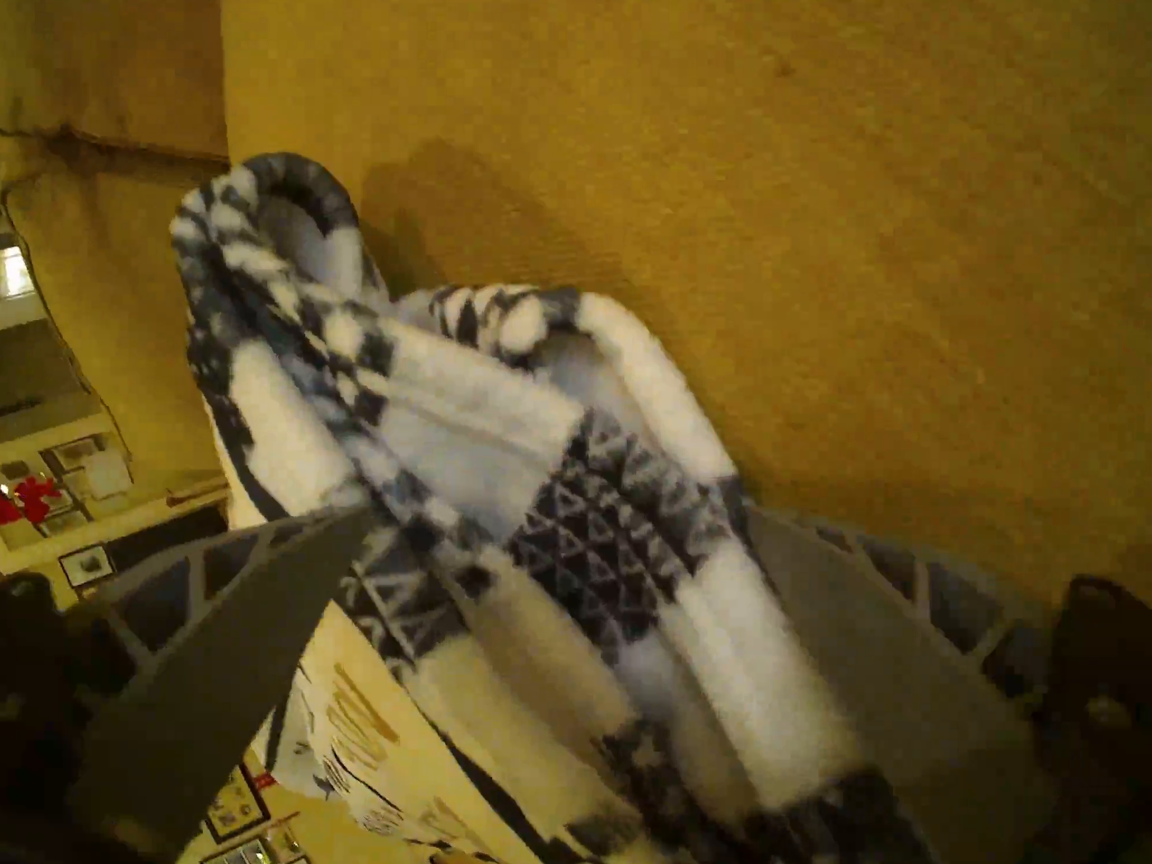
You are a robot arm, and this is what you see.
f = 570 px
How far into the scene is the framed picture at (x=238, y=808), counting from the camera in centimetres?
It's 371.6 cm away.
